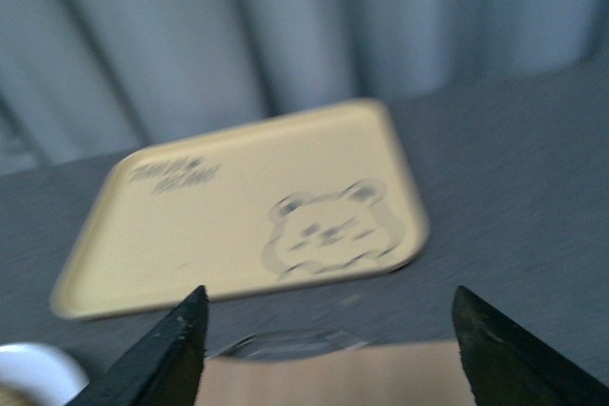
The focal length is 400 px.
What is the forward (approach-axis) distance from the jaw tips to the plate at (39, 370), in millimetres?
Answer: 115
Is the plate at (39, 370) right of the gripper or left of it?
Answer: left
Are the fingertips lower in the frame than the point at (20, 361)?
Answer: no
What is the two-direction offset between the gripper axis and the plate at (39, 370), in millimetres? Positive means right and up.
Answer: [-192, -179]
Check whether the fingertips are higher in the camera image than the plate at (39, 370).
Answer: yes
